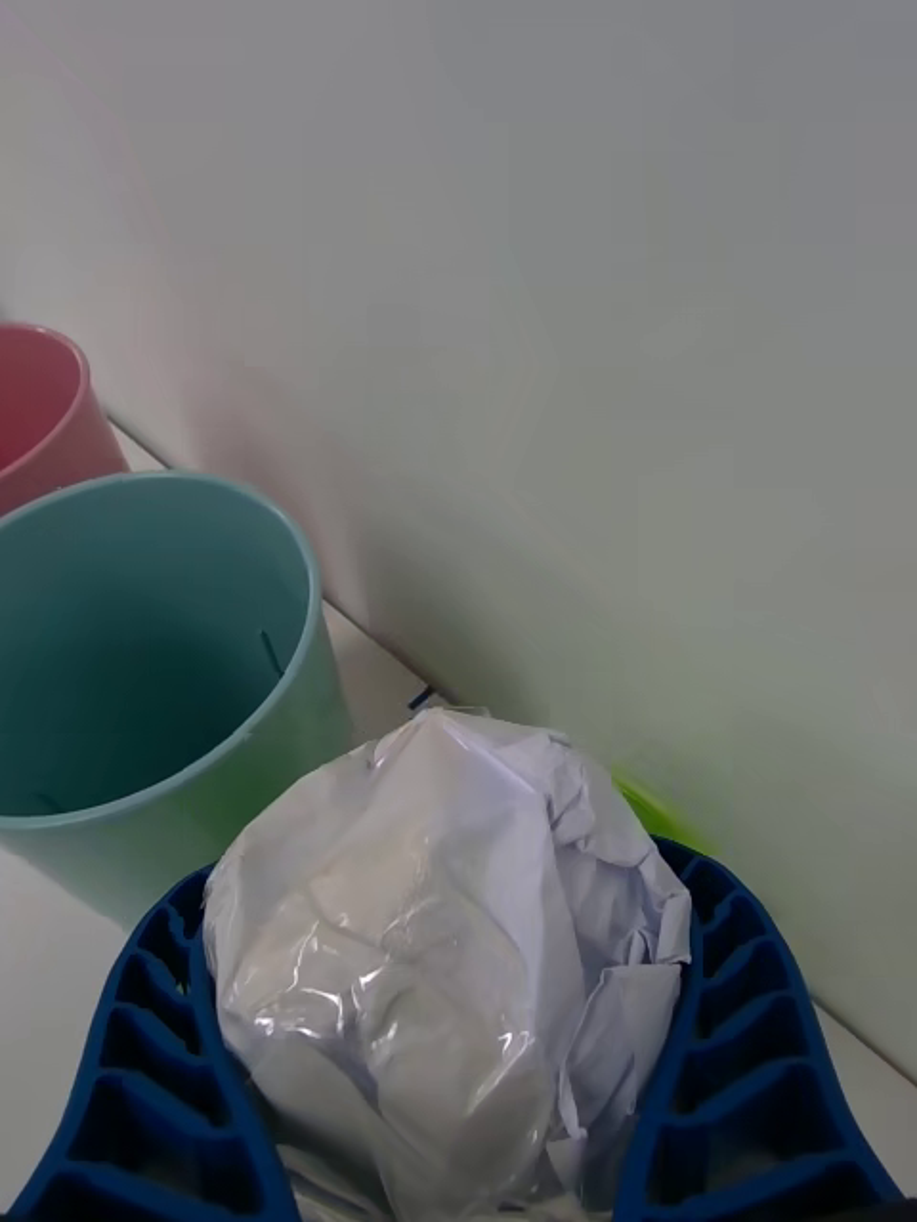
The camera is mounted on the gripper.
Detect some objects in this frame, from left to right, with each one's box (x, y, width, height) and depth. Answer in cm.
1. teal plastic cup: [0, 472, 352, 452], 41.3 cm
2. pink plastic cup: [0, 325, 128, 189], 35.9 cm

